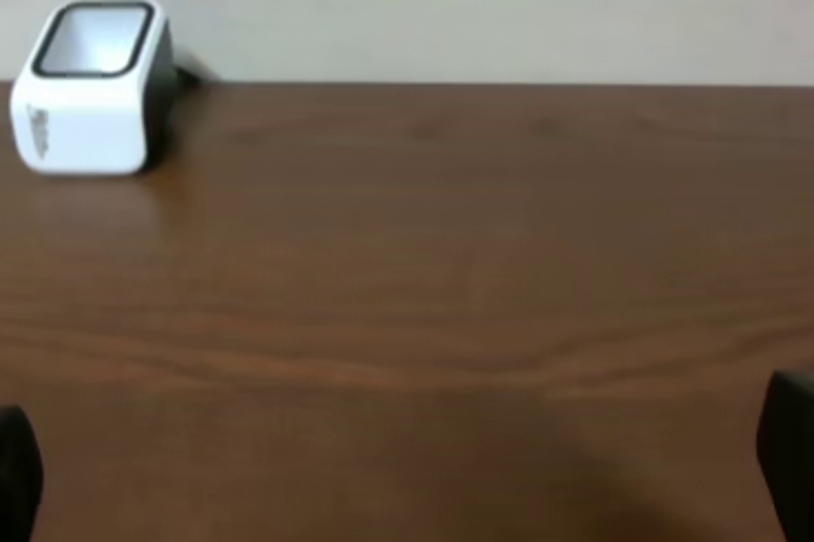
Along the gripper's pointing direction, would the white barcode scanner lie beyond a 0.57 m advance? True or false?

False.

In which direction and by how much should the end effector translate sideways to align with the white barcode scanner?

Left 0.186 m.

